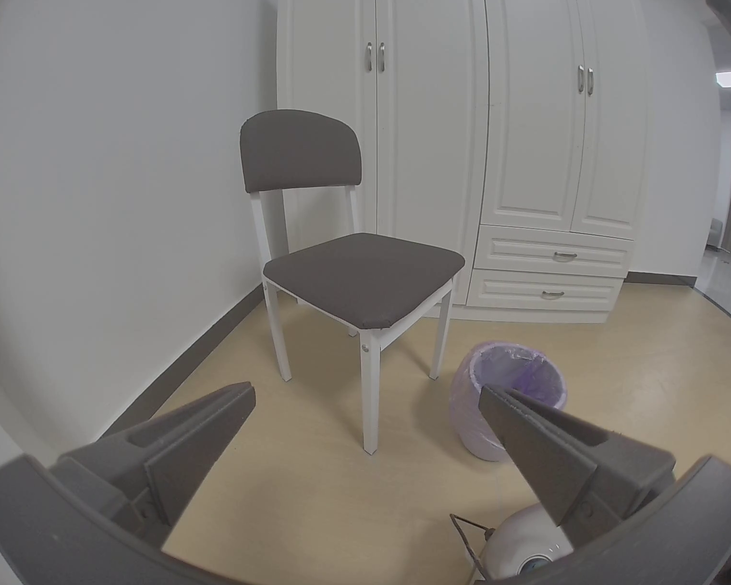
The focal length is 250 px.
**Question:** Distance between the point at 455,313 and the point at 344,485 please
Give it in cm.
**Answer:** 82.6

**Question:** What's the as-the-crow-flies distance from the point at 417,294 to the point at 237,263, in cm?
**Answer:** 89.8

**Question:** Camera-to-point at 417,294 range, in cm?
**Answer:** 44.3

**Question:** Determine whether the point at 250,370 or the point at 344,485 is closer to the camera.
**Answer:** point at 344,485

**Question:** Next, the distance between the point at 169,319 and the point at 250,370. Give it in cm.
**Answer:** 33.1

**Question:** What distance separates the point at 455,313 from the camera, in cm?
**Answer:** 110.0

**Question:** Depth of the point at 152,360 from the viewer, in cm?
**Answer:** 63.4

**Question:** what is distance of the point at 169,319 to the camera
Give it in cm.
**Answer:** 70.1

